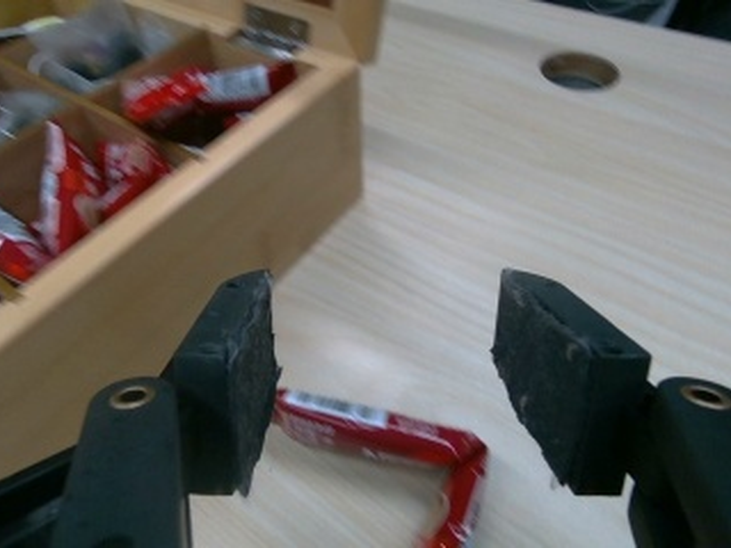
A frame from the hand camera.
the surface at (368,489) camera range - 6.7 in
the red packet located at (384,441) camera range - 6.3 in
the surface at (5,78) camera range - 8.4 in
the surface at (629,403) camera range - 2.8 in
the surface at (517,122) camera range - 11.8 in
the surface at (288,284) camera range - 8.9 in
